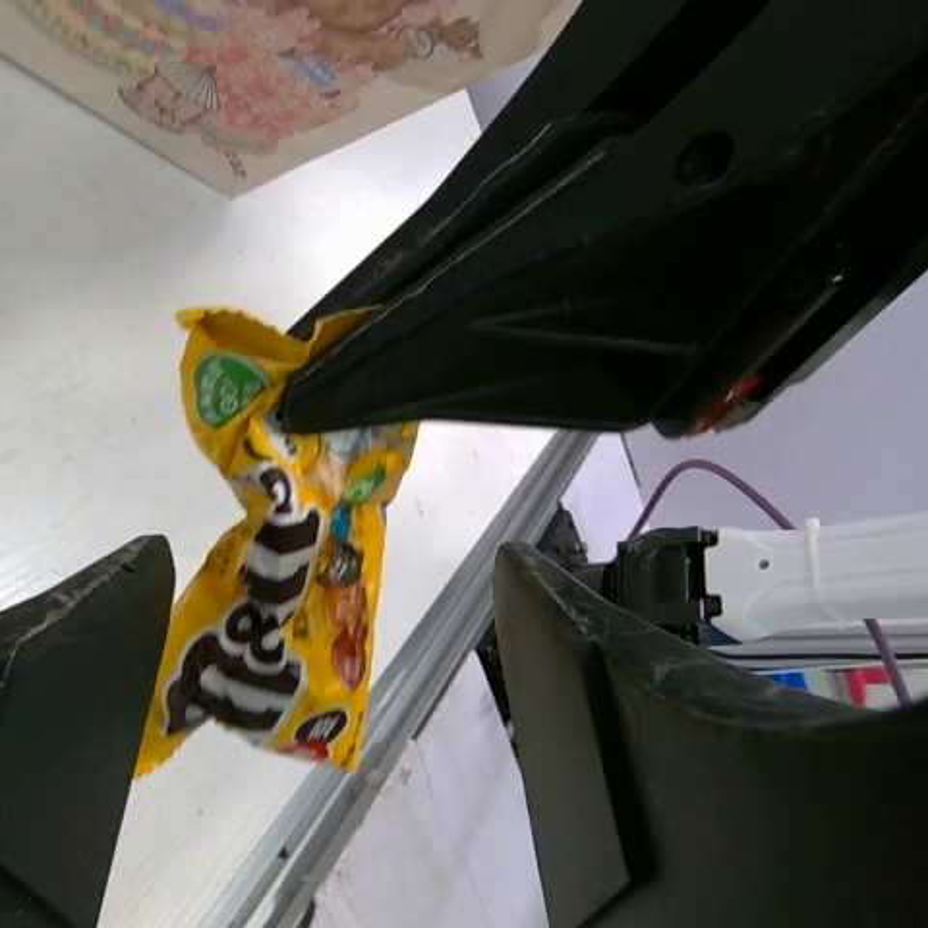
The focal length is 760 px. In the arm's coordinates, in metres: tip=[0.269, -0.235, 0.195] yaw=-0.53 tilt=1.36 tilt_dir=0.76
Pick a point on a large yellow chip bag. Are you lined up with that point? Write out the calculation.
Large yellow chip bag: pixel (269, 638)
Going straight down, the gripper lands at: (324, 557)
Gap right in the picture ~ -0.003 m
Gap up in the picture ~ -0.016 m
Picture right, in the arm's axes = (cos(yaw), sin(yaw)) = (cos(-0.53), sin(-0.53)) = (0.863, -0.506)
Picture up, in the arm's axes = (-sin(yaw), cos(yaw)) = (0.506, 0.863)
Move = gap right * picture right + gap up * picture up = -0.003 * (0.863, -0.506) + (-0.016) * (0.506, 0.863) = (-0.011, -0.012) m
New position = tip + move = (0.269, -0.235) + (-0.011, -0.012) = (0.258, -0.247) m
Length of the move = sqrt((-0.011)**2 + (-0.012)**2) = 0.016 m
Lined up (within 0.02 m)? 0.016 < 0.02, so yes
